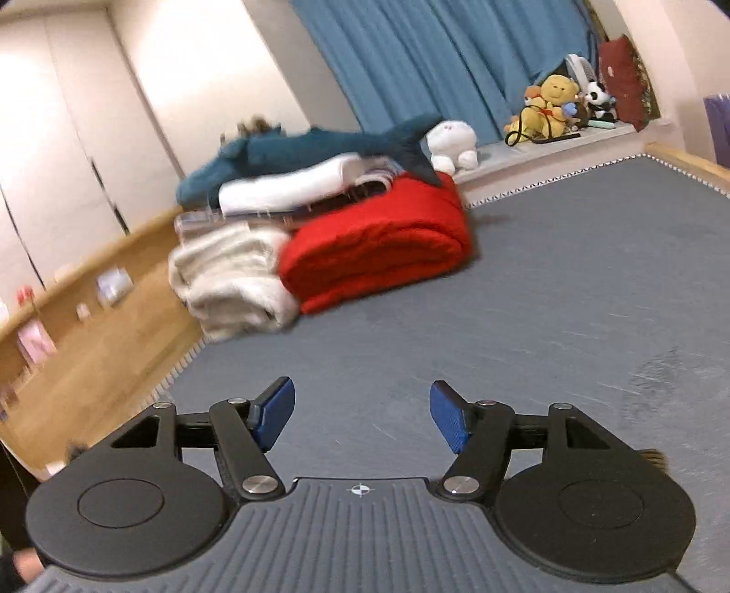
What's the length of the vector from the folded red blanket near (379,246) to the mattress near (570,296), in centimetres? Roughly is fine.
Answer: 49 centimetres
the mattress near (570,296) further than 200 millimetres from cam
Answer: yes
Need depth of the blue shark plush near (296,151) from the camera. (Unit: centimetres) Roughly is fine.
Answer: 103 centimetres
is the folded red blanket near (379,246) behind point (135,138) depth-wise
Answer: no
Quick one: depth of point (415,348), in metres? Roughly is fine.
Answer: 0.70 metres
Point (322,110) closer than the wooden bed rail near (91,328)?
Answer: no
